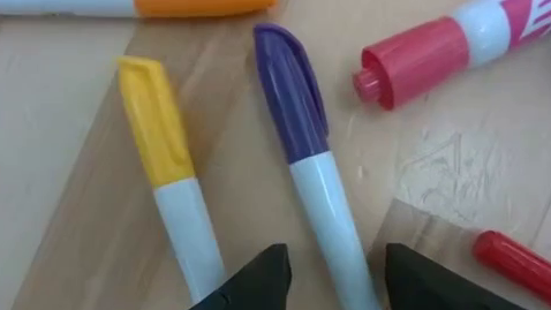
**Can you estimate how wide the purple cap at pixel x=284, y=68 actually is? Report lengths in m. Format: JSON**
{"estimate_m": 0.013}

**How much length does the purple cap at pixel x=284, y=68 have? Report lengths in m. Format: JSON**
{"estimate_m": 0.035}

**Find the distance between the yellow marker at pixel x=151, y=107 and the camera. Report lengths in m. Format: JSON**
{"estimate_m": 0.092}

